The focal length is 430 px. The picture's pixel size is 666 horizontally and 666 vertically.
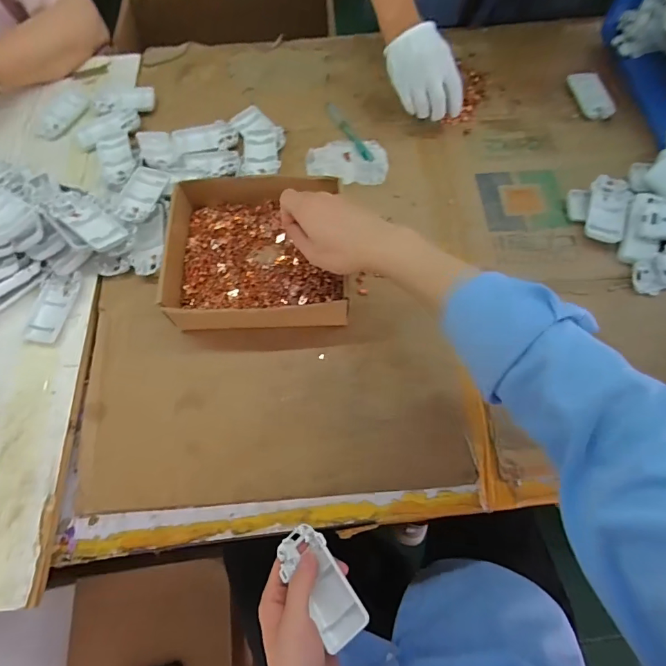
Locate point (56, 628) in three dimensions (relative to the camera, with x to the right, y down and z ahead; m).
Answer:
(-0.440, 0.471, 0.685)

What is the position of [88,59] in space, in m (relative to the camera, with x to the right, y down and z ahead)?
(-0.400, -0.448, 0.704)

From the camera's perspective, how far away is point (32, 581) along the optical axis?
410mm

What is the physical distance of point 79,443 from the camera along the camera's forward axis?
482 millimetres

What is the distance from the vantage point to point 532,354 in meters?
0.310

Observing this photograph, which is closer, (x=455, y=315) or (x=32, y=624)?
(x=455, y=315)

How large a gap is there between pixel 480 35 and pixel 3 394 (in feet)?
2.858

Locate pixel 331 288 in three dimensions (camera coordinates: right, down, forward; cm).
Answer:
(-0.1, -5.2, 50.2)

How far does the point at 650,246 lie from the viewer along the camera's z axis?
52.1cm

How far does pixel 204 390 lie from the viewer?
19.97 inches

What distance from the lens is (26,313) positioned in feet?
1.725

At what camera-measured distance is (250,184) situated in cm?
55.4

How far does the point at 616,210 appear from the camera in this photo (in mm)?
544

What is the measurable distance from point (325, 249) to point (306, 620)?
0.323m

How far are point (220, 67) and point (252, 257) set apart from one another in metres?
0.388

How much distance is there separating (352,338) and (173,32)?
2.983ft

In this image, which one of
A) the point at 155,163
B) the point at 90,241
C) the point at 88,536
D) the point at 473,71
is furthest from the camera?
the point at 473,71

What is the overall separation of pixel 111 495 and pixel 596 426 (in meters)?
0.464

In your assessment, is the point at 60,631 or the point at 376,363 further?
the point at 60,631

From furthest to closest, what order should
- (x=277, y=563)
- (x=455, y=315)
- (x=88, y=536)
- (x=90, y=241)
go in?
1. (x=90, y=241)
2. (x=88, y=536)
3. (x=277, y=563)
4. (x=455, y=315)

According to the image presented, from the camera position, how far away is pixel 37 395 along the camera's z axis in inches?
19.08

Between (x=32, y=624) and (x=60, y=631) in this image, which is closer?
(x=32, y=624)

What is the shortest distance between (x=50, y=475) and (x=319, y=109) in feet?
1.952
